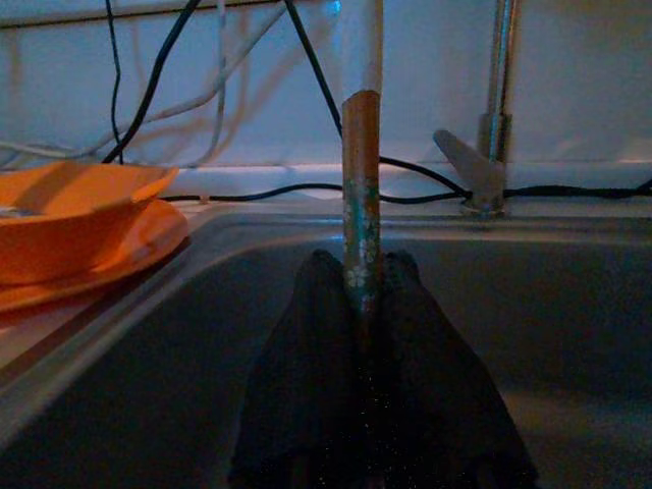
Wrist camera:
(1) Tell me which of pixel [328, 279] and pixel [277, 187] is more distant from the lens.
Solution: Pixel [277, 187].
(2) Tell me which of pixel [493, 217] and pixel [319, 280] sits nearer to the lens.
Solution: Pixel [319, 280].
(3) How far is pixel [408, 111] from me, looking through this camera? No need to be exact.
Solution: About 40 cm.
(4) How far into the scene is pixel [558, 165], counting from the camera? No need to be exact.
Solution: About 40 cm.
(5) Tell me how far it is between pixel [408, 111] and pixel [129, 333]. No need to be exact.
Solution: About 31 cm.
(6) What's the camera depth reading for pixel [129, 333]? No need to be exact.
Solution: About 25 cm.
